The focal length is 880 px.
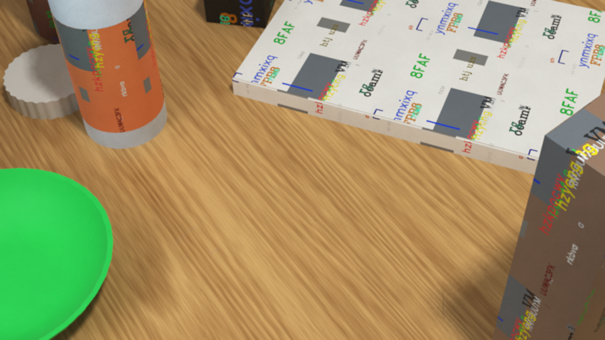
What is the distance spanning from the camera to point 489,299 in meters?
0.491

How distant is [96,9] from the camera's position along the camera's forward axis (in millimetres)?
493

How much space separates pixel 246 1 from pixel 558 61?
0.223 metres

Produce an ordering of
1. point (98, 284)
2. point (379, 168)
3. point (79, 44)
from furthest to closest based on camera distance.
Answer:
1. point (379, 168)
2. point (79, 44)
3. point (98, 284)

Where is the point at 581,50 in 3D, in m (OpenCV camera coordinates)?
(0.192, -0.083, 0.608)

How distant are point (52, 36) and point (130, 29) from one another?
0.494ft

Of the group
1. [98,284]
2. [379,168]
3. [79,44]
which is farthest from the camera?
[379,168]

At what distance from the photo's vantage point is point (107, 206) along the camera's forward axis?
54.4 cm

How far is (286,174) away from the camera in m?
0.558

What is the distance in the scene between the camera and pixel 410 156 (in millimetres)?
565

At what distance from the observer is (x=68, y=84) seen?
1.954 feet

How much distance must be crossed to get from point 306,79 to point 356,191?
94 millimetres

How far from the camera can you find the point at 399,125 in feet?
1.861

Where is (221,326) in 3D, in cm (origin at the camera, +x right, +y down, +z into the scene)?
(-4.4, 8.6, 48.4)

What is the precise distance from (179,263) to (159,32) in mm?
214

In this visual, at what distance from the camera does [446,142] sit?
56.2 centimetres

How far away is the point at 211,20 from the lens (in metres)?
0.659

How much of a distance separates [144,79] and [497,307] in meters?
0.251

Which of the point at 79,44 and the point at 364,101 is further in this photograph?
the point at 364,101

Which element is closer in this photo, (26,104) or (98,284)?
(98,284)

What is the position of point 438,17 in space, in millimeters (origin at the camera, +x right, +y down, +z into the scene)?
(98, -110, 636)

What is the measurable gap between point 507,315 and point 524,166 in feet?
0.492

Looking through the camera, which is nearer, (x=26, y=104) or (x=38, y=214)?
(x=38, y=214)
